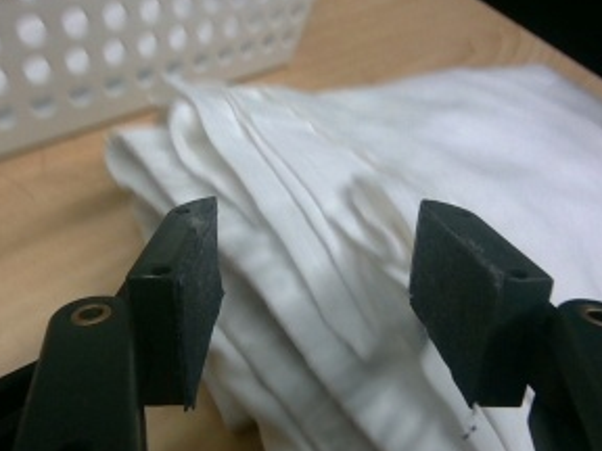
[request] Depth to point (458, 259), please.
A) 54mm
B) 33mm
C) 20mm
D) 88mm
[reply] D)
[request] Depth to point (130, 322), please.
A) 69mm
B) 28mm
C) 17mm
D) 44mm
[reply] A)
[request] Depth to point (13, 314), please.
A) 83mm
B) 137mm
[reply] B)
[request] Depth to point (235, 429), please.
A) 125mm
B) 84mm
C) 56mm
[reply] A)
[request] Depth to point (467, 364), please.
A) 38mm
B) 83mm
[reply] B)
